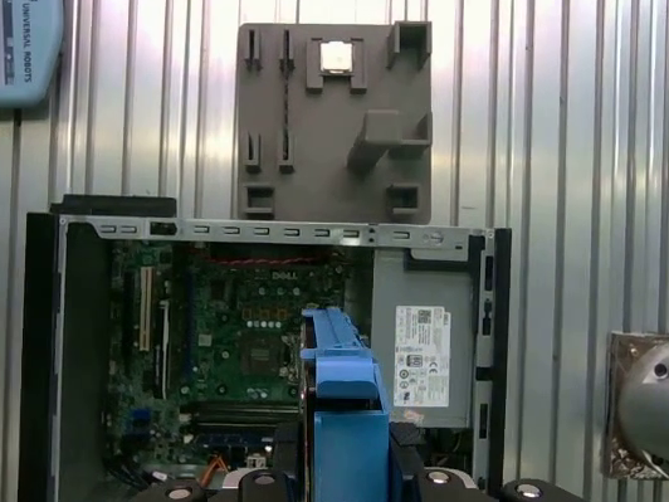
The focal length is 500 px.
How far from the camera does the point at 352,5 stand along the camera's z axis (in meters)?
0.550

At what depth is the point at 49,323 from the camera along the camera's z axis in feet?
1.164

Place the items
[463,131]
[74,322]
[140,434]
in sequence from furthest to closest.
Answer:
[463,131] → [140,434] → [74,322]

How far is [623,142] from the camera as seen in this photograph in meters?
0.571

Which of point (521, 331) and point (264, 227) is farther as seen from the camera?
point (521, 331)

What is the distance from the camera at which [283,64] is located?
528mm

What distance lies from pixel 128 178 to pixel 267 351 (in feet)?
0.788

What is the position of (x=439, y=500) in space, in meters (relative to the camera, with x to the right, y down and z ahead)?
(0.022, 0.053, 0.105)

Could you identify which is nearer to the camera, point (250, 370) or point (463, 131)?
point (250, 370)

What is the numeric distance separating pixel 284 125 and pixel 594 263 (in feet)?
1.228

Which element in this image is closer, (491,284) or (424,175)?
(491,284)

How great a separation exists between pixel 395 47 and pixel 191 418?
16.93 inches

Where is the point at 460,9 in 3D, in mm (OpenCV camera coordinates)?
(140, -269, 560)

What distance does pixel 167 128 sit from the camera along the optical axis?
53.5 centimetres

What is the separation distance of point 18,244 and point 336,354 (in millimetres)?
504

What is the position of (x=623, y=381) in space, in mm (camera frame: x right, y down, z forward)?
(316, 143, 557)

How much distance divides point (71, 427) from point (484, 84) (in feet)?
1.732

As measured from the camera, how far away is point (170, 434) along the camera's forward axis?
50.7cm

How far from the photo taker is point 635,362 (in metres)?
0.555

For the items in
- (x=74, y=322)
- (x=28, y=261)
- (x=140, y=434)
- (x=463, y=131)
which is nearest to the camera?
(x=28, y=261)

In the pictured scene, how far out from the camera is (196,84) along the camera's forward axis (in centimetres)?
53.5

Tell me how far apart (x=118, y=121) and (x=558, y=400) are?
573 millimetres

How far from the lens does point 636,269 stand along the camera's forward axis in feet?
1.870
